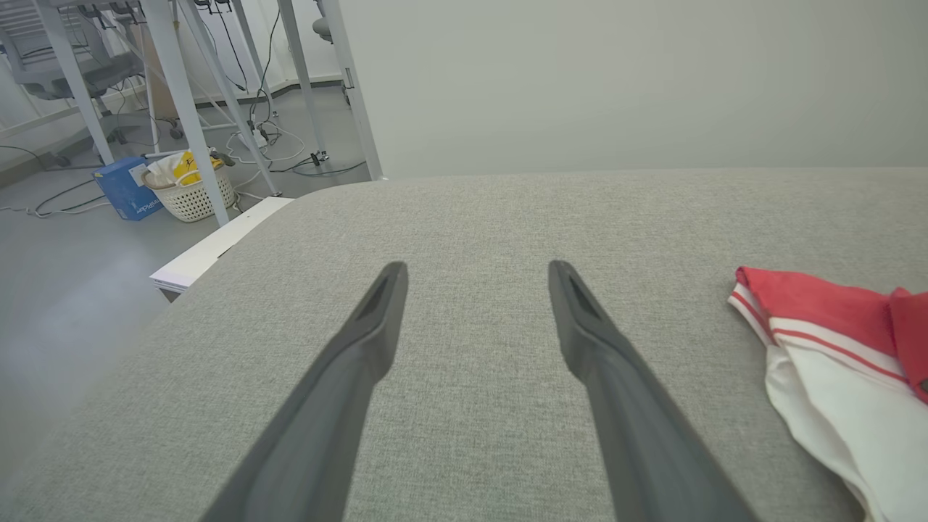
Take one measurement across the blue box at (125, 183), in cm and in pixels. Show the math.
True size ≈ 22.6 cm
Edges: (116, 162), (140, 218)
Size in the image = sqrt((140 - 116)^2 + (218 - 162)^2) = 61 px
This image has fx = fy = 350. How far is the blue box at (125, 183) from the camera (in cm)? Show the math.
Depth = focal length * true size / size in the image = 350 * 22.6 / 61 = 129.7 cm
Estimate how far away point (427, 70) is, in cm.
60.1
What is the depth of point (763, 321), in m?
0.199
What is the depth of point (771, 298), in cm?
19.8
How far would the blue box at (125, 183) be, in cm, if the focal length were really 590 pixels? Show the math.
Depth = focal length * true size / size in the image = 590 * 22.6 / 61 = 218.6 cm
